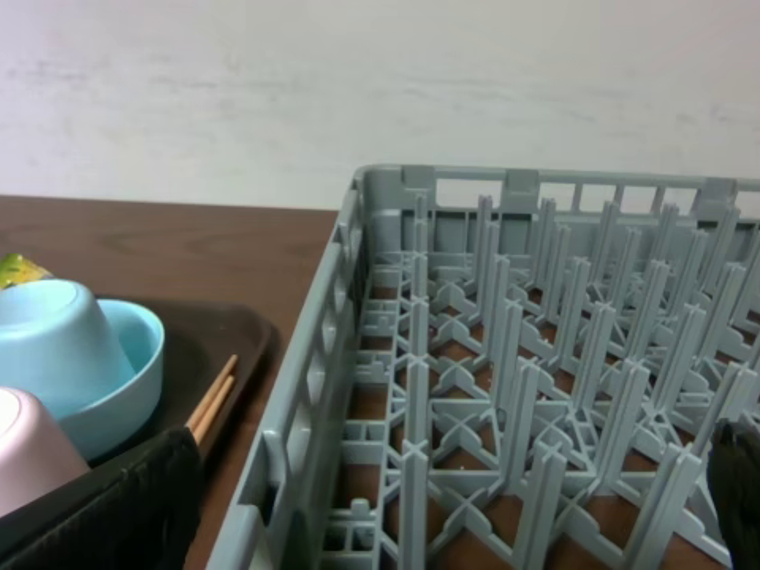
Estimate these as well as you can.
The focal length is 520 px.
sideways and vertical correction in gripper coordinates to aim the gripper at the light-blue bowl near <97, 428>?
left by 18.8 centimetres / down by 11.5 centimetres
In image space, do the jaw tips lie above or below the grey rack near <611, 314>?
below
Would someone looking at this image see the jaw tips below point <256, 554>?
no
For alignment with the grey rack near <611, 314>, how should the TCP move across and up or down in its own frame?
right by 9.6 centimetres / down by 6.9 centimetres
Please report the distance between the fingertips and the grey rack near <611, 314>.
22.5 centimetres
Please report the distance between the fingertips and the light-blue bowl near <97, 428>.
26.4 centimetres
